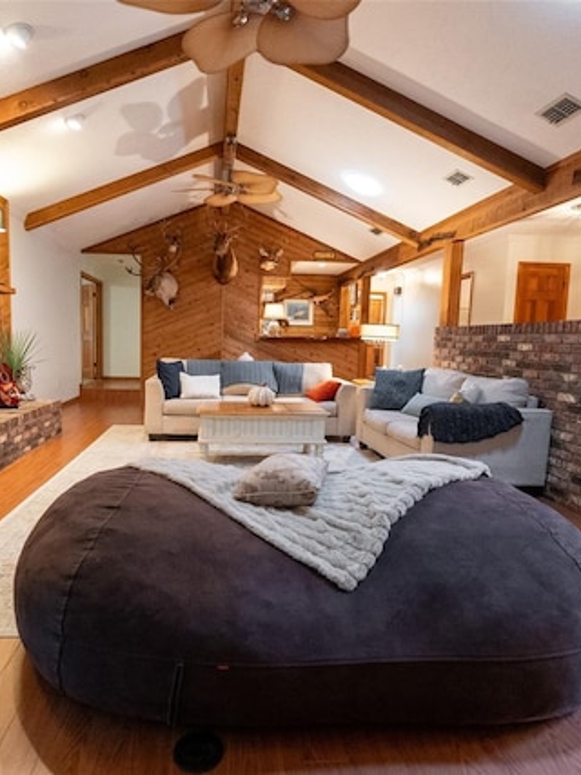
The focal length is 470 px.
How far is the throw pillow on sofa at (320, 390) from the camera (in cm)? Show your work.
Edges: (305, 392), (340, 387)
Real span ≈ 39.0 cm
Span in pixels = √((340 - 305)² + (392 - 387)²) = 35 px
Depth = focal length · real span / span in pixels = 470 · 39.0 / 35 = 523.7 cm
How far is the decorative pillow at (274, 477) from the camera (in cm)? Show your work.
Edges: (241, 476), (322, 485)
Real span ≈ 29.9 cm
Span in pixels = √((322 - 241)² + (485 - 476)²) = 81 px
Depth = focal length · real span / span in pixels = 470 · 29.9 / 81 = 173.5 cm
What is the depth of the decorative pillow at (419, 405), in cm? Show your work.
Edges: (401, 410), (446, 398)
Real span ≈ 43.1 cm
Span in pixels = √((446 - 401)² + (410 - 398)²) = 47 px
Depth = focal length · real span / span in pixels = 470 · 43.1 / 47 = 431.0 cm
